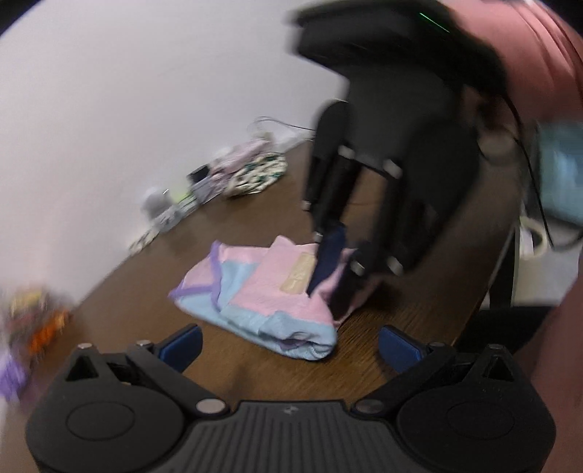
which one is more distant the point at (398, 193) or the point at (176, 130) point at (176, 130)
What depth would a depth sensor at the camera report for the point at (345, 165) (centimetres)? 17.8
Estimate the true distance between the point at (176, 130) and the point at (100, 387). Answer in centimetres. 83.8
